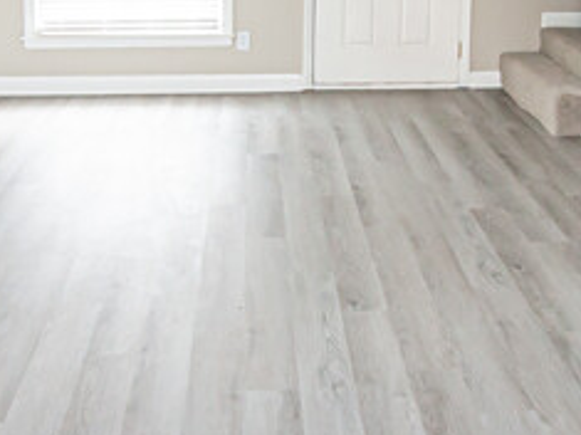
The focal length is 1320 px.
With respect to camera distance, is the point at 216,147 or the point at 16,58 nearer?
the point at 216,147

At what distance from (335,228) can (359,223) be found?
12cm

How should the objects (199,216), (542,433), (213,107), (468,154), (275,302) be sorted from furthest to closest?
(213,107) → (468,154) → (199,216) → (275,302) → (542,433)

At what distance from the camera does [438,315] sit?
4.23m

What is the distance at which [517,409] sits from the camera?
3.50 meters

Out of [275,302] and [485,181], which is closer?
[275,302]

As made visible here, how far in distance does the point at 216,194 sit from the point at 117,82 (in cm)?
263

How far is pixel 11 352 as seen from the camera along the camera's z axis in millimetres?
3905

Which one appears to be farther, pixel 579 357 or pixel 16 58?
pixel 16 58

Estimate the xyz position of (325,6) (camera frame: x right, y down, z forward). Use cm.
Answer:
(22, -131, 812)

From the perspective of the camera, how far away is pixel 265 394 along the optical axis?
3603mm

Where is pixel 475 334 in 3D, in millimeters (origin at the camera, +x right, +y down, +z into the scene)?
(574, 363, 4054)

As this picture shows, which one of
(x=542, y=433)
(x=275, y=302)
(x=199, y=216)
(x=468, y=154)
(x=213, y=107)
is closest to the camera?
(x=542, y=433)

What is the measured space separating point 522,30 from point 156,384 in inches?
202

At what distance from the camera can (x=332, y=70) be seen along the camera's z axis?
821cm

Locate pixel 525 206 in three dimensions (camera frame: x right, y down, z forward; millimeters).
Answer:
(999, -47, 5551)

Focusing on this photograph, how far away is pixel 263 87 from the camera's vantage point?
323 inches

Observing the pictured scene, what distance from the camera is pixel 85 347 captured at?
3943 mm

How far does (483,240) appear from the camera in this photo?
504cm

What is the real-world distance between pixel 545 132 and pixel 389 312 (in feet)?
10.0

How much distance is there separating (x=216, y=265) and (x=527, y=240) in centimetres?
123

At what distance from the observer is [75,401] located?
356 centimetres

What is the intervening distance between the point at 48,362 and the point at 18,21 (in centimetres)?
460
